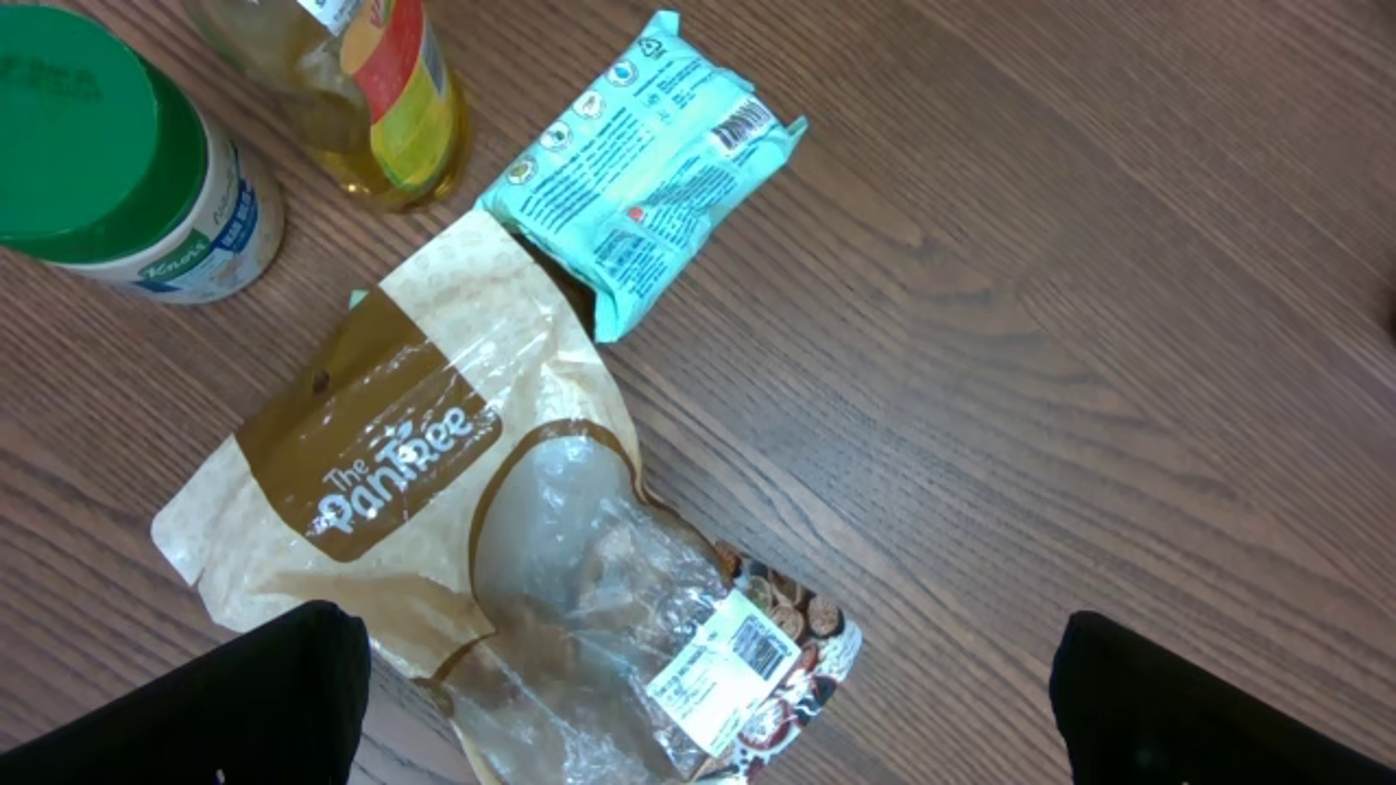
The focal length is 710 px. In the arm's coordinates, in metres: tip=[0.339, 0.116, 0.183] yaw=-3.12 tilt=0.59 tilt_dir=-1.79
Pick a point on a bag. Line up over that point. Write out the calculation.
Bag: pixel (371, 469)
Where the gripper would land: (627, 537)
Gap right in the image ≈ -0.083 m
Gap up in the image ≈ 0.024 m
Image right, in the arm's axes = (cos(yaw), sin(yaw)) = (cos(-3.12), sin(-3.12)) = (-1.000, -0.022)
Image up, in the arm's axes = (-sin(yaw), cos(yaw)) = (0.022, -1.000)
Move = gap right · image right + gap up · image up = -0.083 · (-1.000, -0.022) + 0.024 · (0.022, -1.000) = (0.084, -0.022) m
Goal = tip + move = (0.339, 0.116) + (0.084, -0.022) = (0.423, 0.094) m
Length of the move = √(0.084² + (-0.022)²) = 0.087 m
Lined up before moving (within 0.02 m)? 0.087 ≥ 0.02, so no
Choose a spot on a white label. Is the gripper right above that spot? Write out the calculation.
White label: pixel (720, 666)
Where the gripper would land: (627, 537)
Gap right in the image ≈ 0.034 m
Gap up in the image ≈ -0.046 m
Image right, in the arm's axes = (cos(yaw), sin(yaw)) = (cos(-3.12), sin(-3.12)) = (-1.000, -0.022)
Image up, in the arm's axes = (-sin(yaw), cos(yaw)) = (0.022, -1.000)
Move = gap right · image right + gap up · image up = 0.034 · (-1.000, -0.022) + (-0.046) · (0.022, -1.000) = (-0.035, 0.045) m
Goal = tip + move = (0.339, 0.116) + (-0.035, 0.045) = (0.304, 0.161) m
Length of the move = √((-0.035)² + 0.045²) = 0.057 m
Lined up (within 0.02 m)? 0.057 ≥ 0.02, so no
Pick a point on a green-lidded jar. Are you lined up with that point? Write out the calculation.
Green-lidded jar: pixel (99, 131)
Where the gripper would land: (627, 537)
Gap right in the image ≈ -0.147 m
Gap up in the image ≈ 0.114 m
Image right, in the arm's axes = (cos(yaw), sin(yaw)) = (cos(-3.12), sin(-3.12)) = (-1.000, -0.022)
Image up, in the arm's axes = (-sin(yaw), cos(yaw)) = (0.022, -1.000)
Move = gap right · image right + gap up · image up = -0.147 · (-1.000, -0.022) + 0.114 · (0.022, -1.000) = (0.150, -0.111) m
Goal = tip + move = (0.339, 0.116) + (0.150, -0.111) = (0.489, 0.005) m
Length of the move = √(0.150² + (-0.111)²) = 0.187 m
Lined up (within 0.02 m)? 0.187 ≥ 0.02, so no
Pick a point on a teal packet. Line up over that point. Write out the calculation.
Teal packet: pixel (644, 164)
Where the gripper would land: (627, 537)
Gap right in the image ≈ 0.004 m
Gap up in the image ≈ 0.142 m
Image right, in the arm's axes = (cos(yaw), sin(yaw)) = (cos(-3.12), sin(-3.12)) = (-1.000, -0.022)
Image up, in the arm's axes = (-sin(yaw), cos(yaw)) = (0.022, -1.000)
Move = gap right · image right + gap up · image up = 0.004 · (-1.000, -0.022) + 0.142 · (0.022, -1.000) = (-0.001, -0.142) m
Goal = tip + move = (0.339, 0.116) + (-0.001, -0.142) = (0.338, -0.026) m
Length of the move = √((-0.001)² + (-0.142)²) = 0.142 m
Lined up before moving (within 0.02 m)? 0.142 ≥ 0.02, so no
